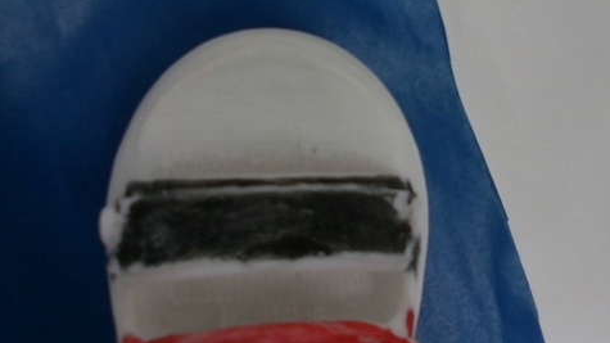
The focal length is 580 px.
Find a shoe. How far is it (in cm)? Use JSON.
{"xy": [266, 114], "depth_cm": 10.2}
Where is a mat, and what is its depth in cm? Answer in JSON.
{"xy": [54, 76], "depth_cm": 11.7}
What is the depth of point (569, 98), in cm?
13.8
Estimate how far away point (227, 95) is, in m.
0.102
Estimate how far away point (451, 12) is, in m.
0.130
